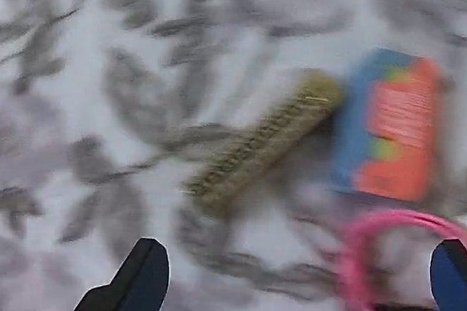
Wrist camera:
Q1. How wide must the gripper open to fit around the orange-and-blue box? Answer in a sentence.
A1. Side to side, the width of the orange-and-blue box is about 0.045 m.

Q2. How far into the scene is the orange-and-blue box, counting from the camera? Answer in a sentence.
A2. The orange-and-blue box appears at a camera distance of 0.186 m.

